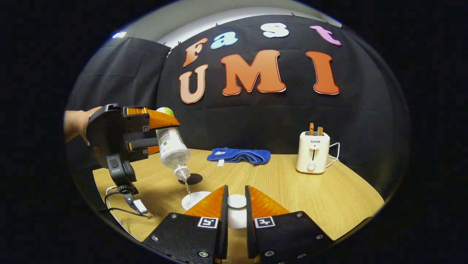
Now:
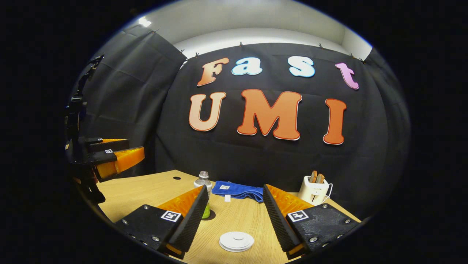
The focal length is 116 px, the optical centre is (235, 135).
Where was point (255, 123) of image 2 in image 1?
[237, 82]
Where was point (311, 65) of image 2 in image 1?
[284, 28]
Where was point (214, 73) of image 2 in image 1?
[196, 52]
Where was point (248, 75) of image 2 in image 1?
[225, 46]
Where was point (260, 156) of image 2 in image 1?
[250, 114]
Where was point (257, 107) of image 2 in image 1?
[237, 68]
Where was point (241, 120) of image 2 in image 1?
[224, 83]
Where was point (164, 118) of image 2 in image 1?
[160, 103]
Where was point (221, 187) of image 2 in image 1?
[216, 153]
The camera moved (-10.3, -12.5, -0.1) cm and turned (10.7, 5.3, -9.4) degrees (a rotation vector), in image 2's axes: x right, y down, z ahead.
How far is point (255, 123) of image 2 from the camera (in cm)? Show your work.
Same point in image 1: (237, 82)
Lens distortion: too large to triangulate
Estimated depth ≈ 60.5 cm
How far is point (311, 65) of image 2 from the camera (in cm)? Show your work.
Same point in image 1: (284, 28)
Lens distortion: too large to triangulate
Estimated depth ≈ 52.9 cm
